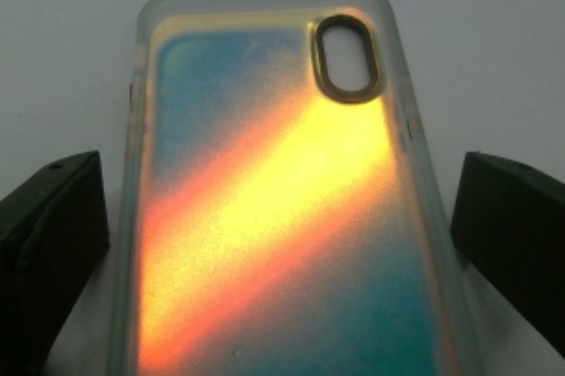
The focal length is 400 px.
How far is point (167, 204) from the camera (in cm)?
10.3
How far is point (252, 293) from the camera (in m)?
0.093
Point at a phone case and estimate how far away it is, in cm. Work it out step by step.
Position in the image: (280, 213)
Edge pixels: (125, 186), (436, 186)
Apparent size = 436 - 125 = 311 px
Real size ≈ 8.1 cm
Distance from the camera = focal length * real size / apparent size = 400 * 8.1 / 311 = 10.4 cm
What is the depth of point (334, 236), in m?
0.098
